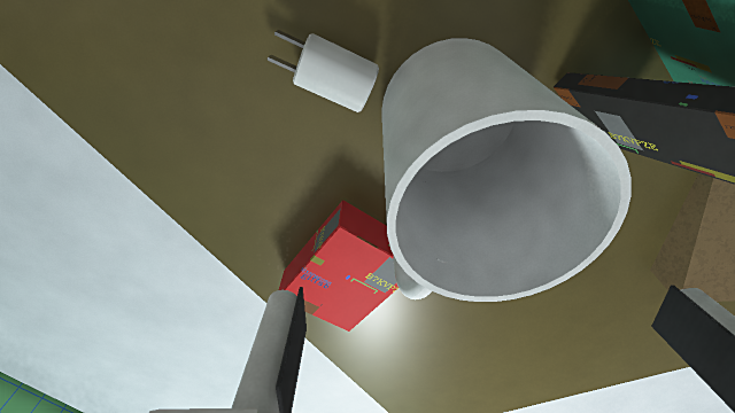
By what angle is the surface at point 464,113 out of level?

about 90°

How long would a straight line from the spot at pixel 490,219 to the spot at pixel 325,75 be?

about 4.2 inches

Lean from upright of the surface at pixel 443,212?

about 0°

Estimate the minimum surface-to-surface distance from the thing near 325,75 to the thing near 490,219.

about 0.4 inches

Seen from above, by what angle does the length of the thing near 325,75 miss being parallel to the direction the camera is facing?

about 67°

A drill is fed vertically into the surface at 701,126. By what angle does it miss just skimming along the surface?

about 16°

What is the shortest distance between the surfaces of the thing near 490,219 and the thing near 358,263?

about 0.7 inches

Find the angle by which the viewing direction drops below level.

about 55°

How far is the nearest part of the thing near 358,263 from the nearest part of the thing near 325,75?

about 2.6 inches

